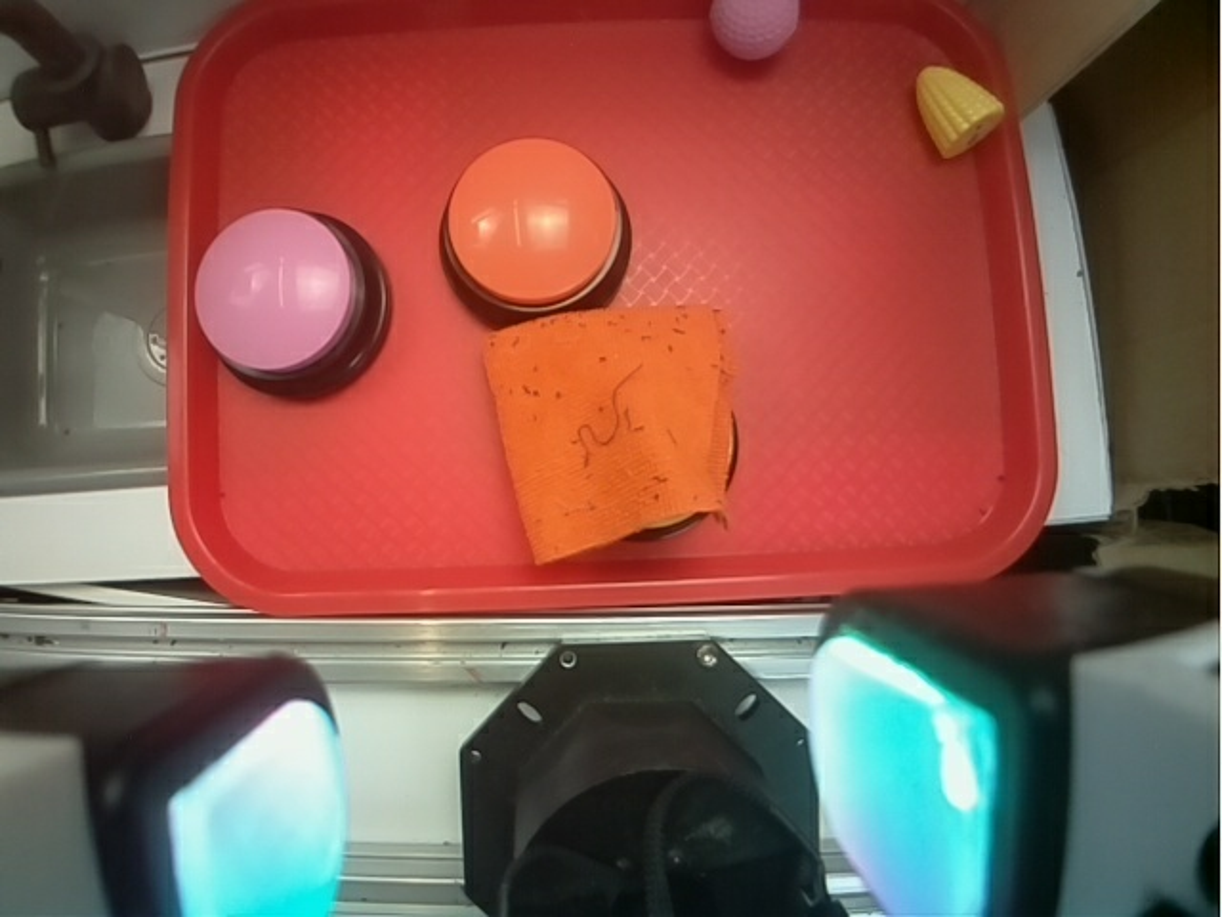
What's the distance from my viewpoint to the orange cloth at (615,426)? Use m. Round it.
0.23 metres or so.
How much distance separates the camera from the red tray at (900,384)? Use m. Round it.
The depth is 0.30 metres.
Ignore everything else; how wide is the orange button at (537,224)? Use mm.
It's about 76 millimetres across.
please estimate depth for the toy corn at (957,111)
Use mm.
It's about 285 millimetres away.
